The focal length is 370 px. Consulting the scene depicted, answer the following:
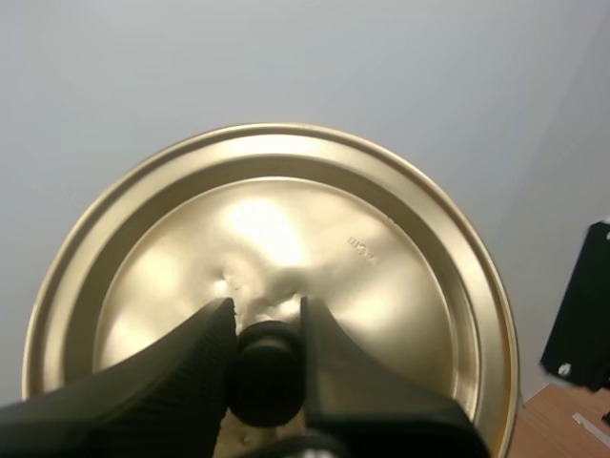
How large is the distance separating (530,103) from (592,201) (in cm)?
19.7

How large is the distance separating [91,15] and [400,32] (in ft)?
0.951

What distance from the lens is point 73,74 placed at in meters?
0.320

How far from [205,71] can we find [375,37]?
0.571 feet

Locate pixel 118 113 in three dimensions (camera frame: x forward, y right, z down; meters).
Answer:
(0.333, -0.175, -0.104)

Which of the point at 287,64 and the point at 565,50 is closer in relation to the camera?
the point at 287,64

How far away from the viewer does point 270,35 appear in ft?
1.150

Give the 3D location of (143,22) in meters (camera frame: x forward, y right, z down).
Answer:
(0.324, -0.149, -0.182)

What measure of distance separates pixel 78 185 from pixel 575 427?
0.739 metres

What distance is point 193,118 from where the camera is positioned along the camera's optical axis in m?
0.348

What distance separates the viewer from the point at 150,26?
32.6cm

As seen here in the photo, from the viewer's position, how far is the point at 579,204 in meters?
0.527

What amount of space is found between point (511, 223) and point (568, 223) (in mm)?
106

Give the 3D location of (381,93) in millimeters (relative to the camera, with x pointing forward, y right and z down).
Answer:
(394, 74, -143)

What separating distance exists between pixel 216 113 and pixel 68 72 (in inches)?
5.06

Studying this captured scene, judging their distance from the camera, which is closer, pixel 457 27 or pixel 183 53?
pixel 183 53

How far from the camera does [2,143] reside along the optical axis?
31.6cm

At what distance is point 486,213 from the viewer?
48.1 cm

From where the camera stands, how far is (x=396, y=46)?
0.386 metres

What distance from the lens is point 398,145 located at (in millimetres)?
416

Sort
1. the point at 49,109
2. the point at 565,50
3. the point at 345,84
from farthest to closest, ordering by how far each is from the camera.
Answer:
the point at 565,50
the point at 345,84
the point at 49,109

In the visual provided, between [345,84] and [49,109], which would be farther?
[345,84]

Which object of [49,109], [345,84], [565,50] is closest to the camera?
[49,109]
